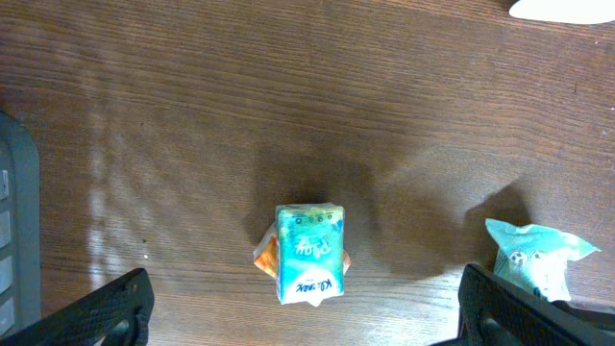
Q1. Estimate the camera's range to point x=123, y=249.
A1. 0.287 metres.

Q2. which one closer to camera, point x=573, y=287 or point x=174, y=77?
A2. Point x=174, y=77 is nearer the lens.

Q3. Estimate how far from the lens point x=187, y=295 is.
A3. Estimated at 0.301 metres.

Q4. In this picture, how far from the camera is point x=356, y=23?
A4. Depth: 0.250 metres.

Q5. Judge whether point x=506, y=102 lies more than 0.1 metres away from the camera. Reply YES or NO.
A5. YES

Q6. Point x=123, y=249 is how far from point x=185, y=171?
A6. Roughly 0.097 metres in a straight line.

